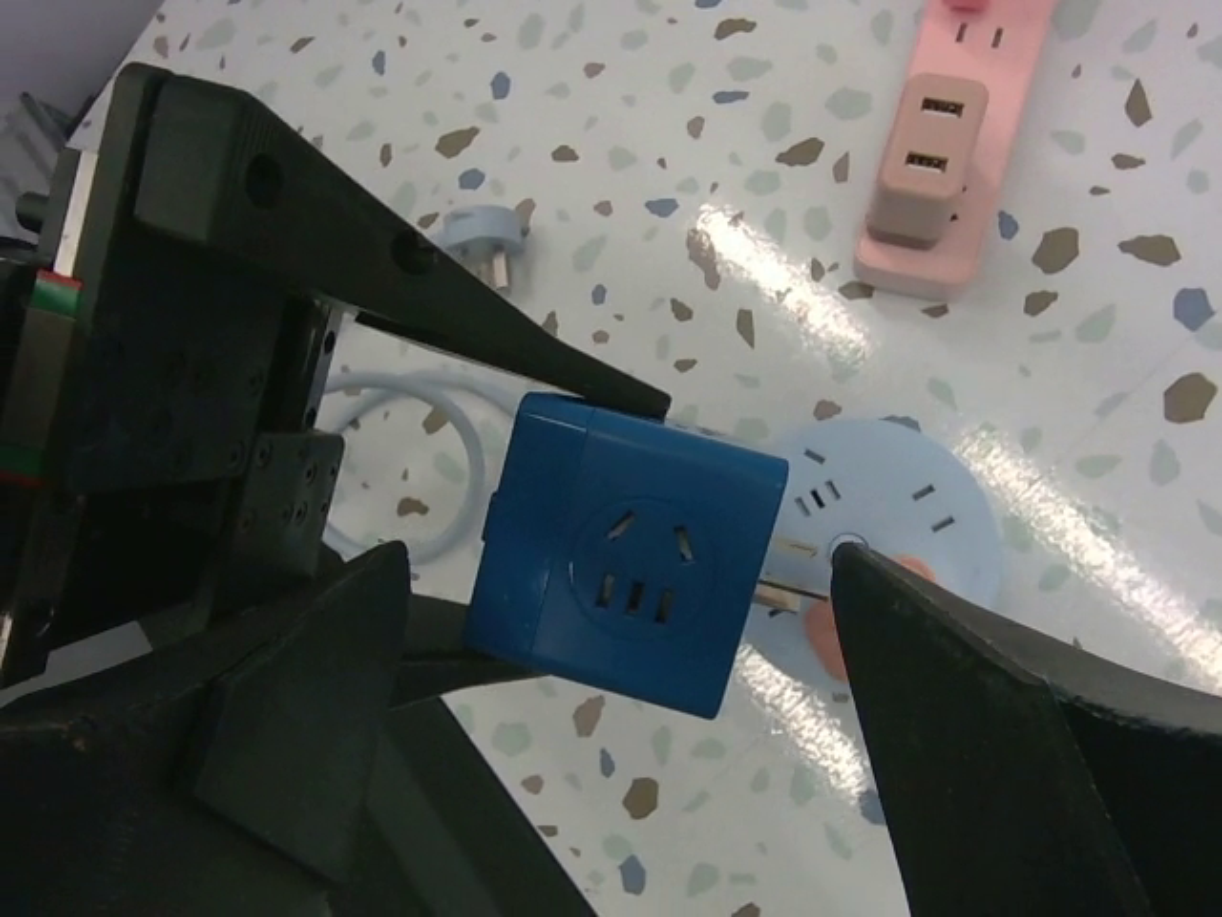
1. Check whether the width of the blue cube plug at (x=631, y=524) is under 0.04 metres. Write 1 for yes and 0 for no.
0
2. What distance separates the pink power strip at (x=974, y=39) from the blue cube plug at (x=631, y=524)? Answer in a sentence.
It's about 0.242 metres.
